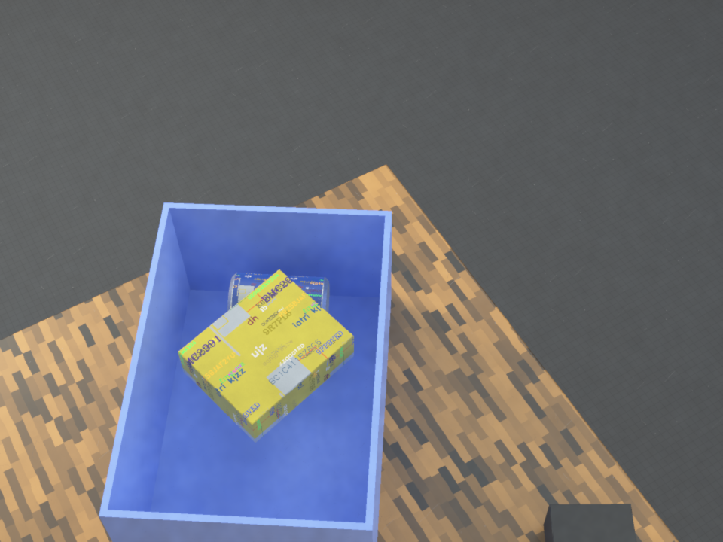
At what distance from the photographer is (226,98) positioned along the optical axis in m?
2.718

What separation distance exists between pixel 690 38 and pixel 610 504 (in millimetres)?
1900

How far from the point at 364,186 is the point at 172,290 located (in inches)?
12.86

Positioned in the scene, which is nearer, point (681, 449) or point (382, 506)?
point (382, 506)

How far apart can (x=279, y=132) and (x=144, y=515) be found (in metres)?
1.679

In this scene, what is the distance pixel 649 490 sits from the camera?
2118 mm

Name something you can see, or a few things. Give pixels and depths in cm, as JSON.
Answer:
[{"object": "box", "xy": [266, 354], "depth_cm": 116.8}]

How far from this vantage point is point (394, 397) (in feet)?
4.363

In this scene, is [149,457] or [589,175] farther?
[589,175]

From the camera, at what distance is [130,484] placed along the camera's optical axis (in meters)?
1.159

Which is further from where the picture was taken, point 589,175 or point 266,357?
point 589,175

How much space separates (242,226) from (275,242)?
1.81 inches

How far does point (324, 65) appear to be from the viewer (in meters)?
2.776

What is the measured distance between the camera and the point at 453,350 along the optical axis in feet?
4.478

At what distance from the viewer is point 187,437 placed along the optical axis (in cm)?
130.1

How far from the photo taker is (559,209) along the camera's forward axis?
2.504 metres

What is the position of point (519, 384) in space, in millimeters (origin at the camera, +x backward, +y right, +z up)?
(-1336, 187, -134)

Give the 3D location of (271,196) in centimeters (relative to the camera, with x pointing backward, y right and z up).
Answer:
(-254.3, -20.3, 16.9)
